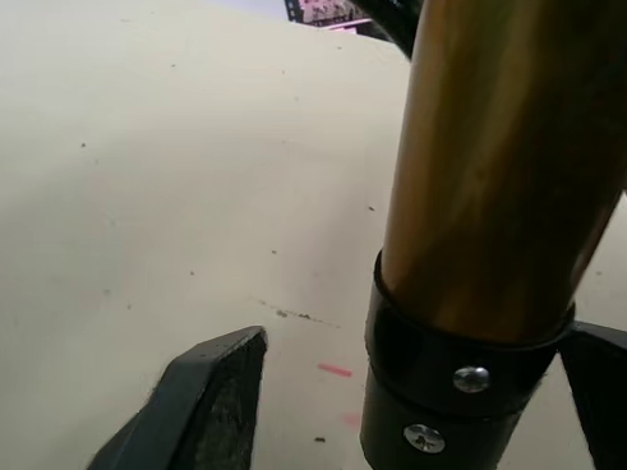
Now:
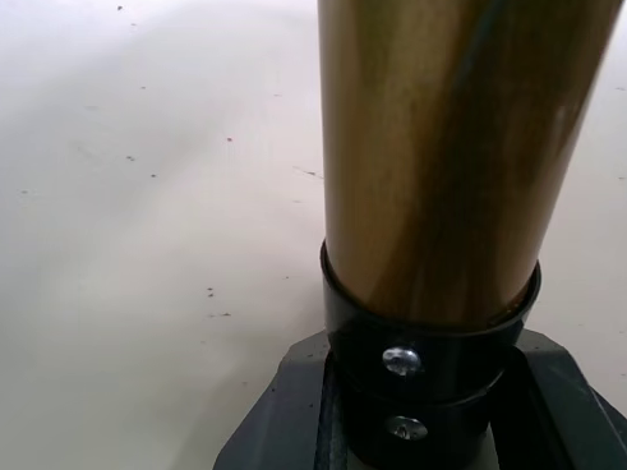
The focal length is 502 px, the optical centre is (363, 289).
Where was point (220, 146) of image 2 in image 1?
[185, 277]
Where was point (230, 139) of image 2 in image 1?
[193, 272]
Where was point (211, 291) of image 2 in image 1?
hidden
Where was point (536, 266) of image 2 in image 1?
on the gripper
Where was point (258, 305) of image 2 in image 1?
hidden
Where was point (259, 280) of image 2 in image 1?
hidden
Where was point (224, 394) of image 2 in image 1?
out of view
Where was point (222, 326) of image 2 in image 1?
hidden
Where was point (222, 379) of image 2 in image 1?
out of view
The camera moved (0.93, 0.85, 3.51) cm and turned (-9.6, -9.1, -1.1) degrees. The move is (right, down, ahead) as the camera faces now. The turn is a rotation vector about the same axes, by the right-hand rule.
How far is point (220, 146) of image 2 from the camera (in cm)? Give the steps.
Same point in image 1: (185, 277)
Lens distortion: small
Corrected for the turn = (185, 277) rotated by (9.6, 9.1, 1.1) degrees = (269, 191)
Parallax in x = 269 - 220 = 49 px
Pixels from centre = 269 - 363 = -94 px
Depth = (focal length * move right - pixels from centre * move ahead) / parallax = (502 * 0.93 - (-94) * 3.51) / 49 = (466.86 - (-329.94)) / 49 = 796.8 / 49 = 16.3 cm
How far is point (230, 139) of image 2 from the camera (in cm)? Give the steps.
Same point in image 1: (193, 272)
Lens distortion: small
Corrected for the turn = (193, 272) rotated by (9.6, 9.1, 1.1) degrees = (277, 186)
Parallax in x = 277 - 230 = 47 px
Pixels from centre = 277 - 363 = -86 px
Depth = (focal length * move right - pixels from centre * move ahead) / parallax = (502 * 0.93 - (-86) * 3.51) / 47 = (466.86 - (-301.86)) / 47 = 768.72 / 47 = 16.4 cm
